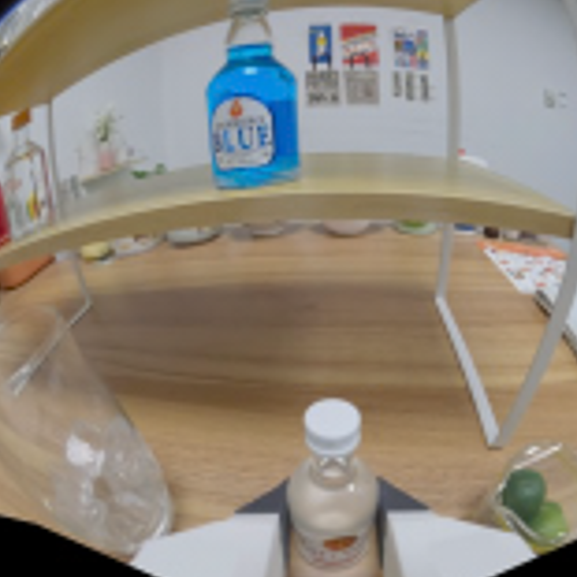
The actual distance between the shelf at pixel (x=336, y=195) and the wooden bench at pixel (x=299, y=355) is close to 7.5 inches.
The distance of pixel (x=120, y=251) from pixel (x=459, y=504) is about 25.8 inches.
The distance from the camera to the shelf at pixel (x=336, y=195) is 4.4 inches.
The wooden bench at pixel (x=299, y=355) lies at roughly 11.0 inches from the camera.
